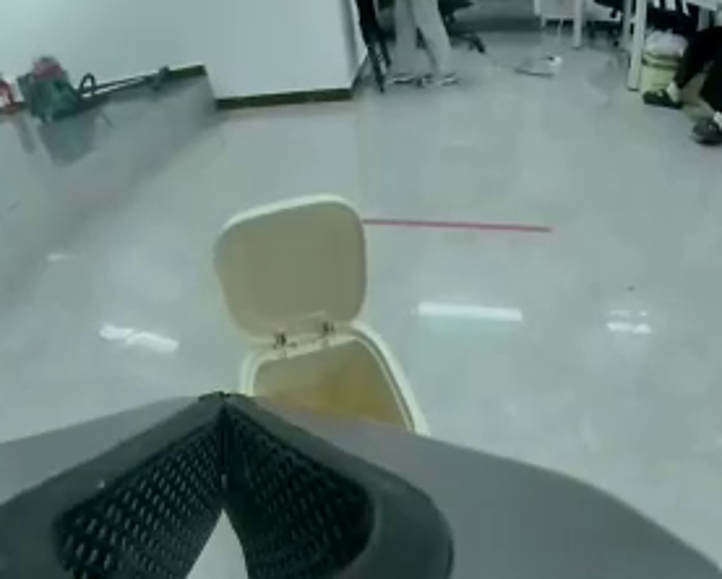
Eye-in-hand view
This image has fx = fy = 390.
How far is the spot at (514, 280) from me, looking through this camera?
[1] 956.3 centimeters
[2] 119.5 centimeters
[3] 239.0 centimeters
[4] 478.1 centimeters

[2] 119.5 centimeters

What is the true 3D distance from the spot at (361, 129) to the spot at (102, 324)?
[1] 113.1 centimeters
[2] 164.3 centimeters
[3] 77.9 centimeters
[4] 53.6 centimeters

[2] 164.3 centimeters

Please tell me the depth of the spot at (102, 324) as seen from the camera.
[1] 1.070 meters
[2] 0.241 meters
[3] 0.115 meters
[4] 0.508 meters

[1] 1.070 meters

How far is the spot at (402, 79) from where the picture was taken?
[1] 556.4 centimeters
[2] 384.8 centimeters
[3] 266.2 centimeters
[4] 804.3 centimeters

[3] 266.2 centimeters

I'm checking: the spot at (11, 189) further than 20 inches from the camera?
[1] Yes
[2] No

[1] Yes

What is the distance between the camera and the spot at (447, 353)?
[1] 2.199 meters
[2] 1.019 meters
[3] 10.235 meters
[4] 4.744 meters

[2] 1.019 meters

